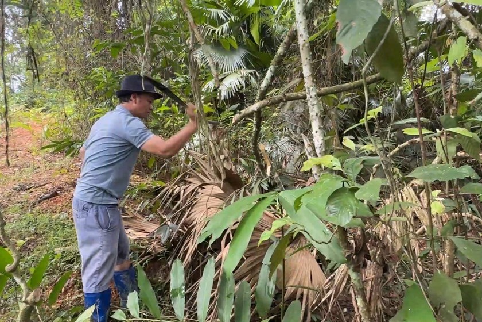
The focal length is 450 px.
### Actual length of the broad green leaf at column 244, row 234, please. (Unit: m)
0.33

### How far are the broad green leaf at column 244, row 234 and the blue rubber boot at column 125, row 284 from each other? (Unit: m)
1.95

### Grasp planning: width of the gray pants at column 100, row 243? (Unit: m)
0.34

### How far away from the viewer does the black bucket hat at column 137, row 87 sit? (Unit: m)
3.02

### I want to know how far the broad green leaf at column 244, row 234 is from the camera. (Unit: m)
1.66

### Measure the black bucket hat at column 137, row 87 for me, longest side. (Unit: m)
0.29

